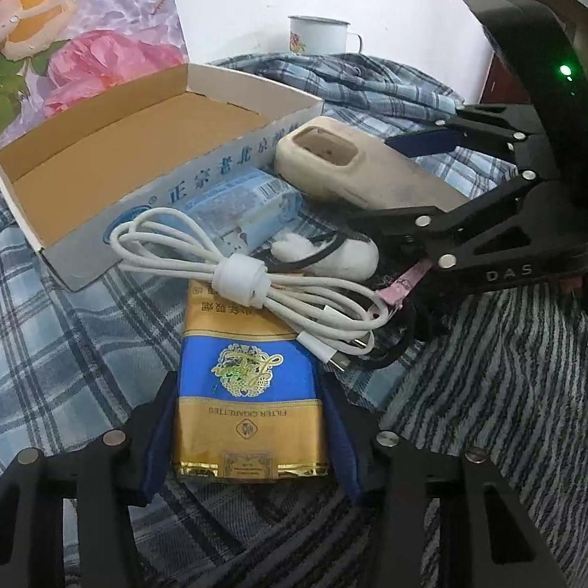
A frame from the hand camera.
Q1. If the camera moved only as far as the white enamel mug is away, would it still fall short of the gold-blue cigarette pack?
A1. no

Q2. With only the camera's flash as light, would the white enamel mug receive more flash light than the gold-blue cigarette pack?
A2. no

